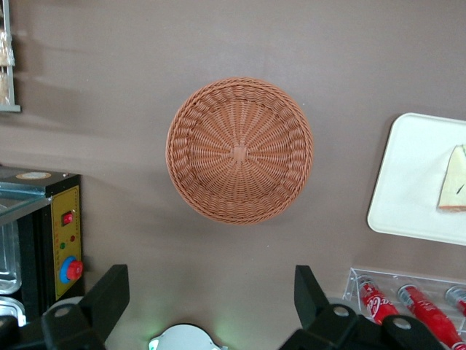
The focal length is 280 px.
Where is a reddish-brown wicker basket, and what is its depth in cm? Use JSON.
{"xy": [240, 146], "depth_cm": 59.7}
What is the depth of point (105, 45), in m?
0.574
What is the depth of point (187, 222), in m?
0.652
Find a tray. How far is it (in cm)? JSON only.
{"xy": [423, 141], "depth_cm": 59.0}
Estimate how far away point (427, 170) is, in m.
0.603
